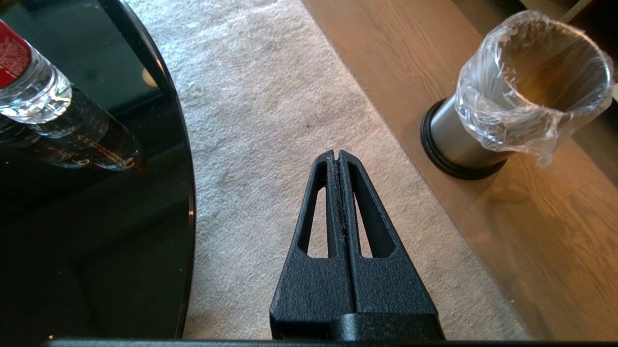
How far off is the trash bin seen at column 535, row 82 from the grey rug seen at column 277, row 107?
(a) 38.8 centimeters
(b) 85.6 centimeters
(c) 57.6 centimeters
c

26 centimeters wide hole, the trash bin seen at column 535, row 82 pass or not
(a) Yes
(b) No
a

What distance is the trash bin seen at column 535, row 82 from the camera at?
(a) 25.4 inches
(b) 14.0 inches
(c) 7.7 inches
a

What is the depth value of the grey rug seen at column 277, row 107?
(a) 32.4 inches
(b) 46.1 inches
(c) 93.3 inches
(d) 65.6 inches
a

